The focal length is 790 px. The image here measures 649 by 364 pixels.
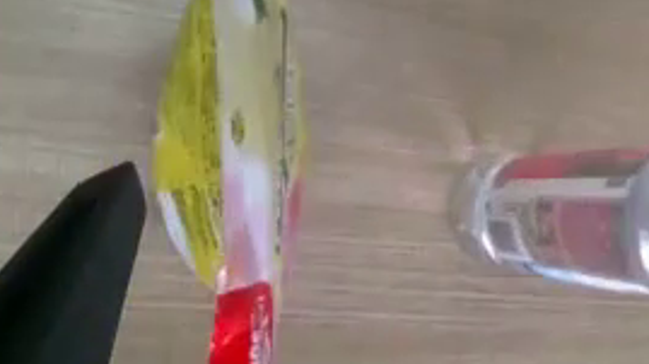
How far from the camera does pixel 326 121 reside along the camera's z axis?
39.4 centimetres

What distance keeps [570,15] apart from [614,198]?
0.193 m

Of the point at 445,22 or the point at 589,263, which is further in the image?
the point at 445,22

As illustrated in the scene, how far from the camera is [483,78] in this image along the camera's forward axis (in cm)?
42.1

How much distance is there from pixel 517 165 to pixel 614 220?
0.089 metres

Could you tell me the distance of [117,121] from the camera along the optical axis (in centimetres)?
36.8

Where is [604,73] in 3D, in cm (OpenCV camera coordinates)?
(16.0, -6.2, 44.2)

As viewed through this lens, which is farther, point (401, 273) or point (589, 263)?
point (401, 273)

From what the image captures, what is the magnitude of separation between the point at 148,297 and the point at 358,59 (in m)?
0.155

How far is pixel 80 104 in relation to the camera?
14.30 inches

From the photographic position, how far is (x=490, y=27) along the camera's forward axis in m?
0.422

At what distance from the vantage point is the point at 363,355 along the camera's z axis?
398mm

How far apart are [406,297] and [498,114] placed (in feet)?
0.364

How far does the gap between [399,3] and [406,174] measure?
3.45 inches

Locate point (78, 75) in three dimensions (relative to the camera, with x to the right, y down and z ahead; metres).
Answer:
(-0.109, -0.047, 0.363)

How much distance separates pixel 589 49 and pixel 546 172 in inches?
5.63

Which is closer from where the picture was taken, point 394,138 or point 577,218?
point 577,218

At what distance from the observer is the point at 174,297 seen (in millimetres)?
372

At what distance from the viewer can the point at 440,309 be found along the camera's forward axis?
410 mm

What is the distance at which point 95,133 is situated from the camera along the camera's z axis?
365 millimetres

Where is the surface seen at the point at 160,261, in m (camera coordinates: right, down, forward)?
(-0.075, 0.037, 0.371)
